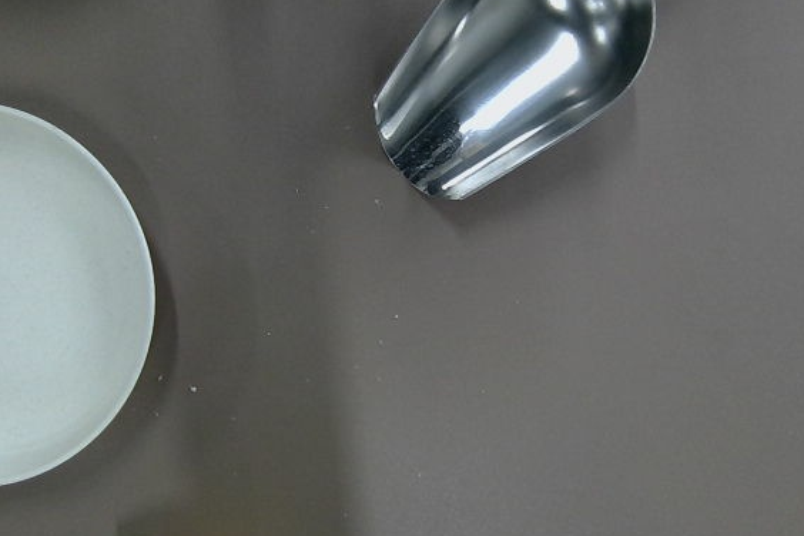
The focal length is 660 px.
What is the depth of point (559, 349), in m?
0.355
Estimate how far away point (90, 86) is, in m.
0.362
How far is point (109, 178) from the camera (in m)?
0.348
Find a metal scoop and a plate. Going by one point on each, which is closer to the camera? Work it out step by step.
Metal scoop: at (525, 66), depth ≈ 32.7 cm
Plate: at (40, 295), depth ≈ 36.3 cm
Comparison: 32.7 < 36.3
Closer to the camera: metal scoop
